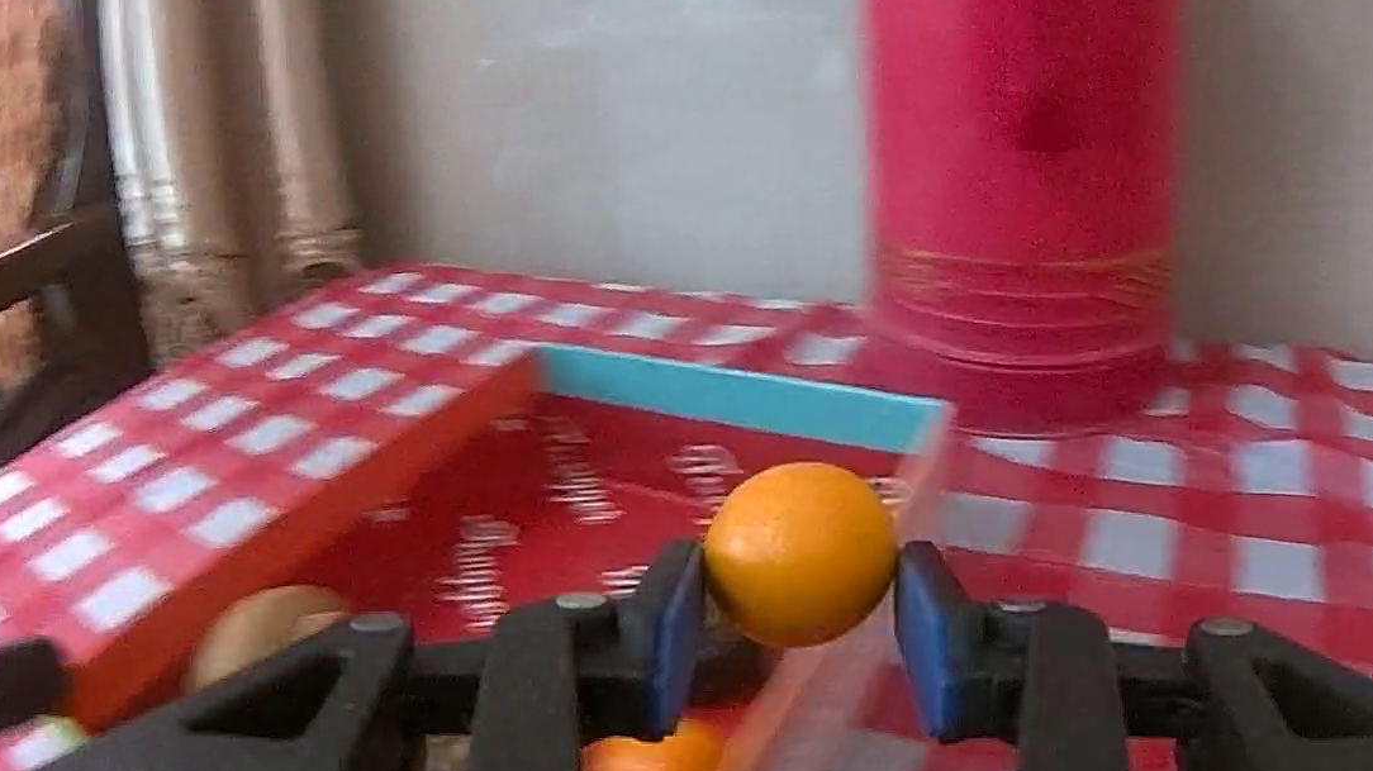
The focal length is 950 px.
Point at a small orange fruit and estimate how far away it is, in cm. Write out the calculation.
Location: (799, 552)
Opposite edges: (724, 613), (875, 493)
Apparent span = sqrt((875 - 724)^2 + (613 - 493)^2) = 193 px
Actual span ≈ 2.6 cm
Depth = focal length * actual span / apparent span = 950 * 2.6 / 193 = 12.8 cm
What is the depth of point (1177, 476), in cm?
35.3
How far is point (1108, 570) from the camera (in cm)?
30.7
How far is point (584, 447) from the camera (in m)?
0.369
